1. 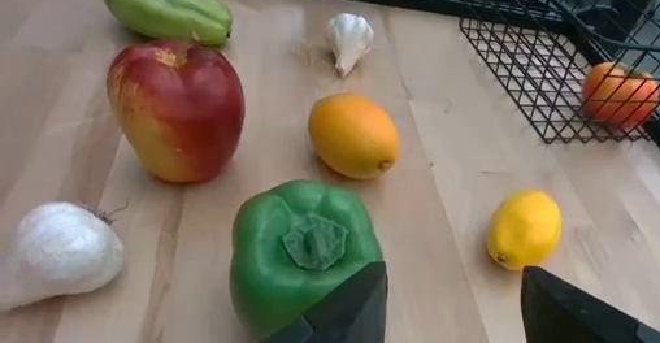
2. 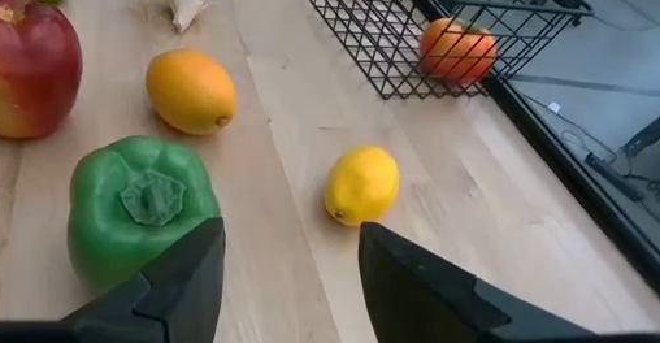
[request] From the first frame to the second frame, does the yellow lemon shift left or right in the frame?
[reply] Left
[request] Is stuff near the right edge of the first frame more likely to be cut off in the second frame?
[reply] No
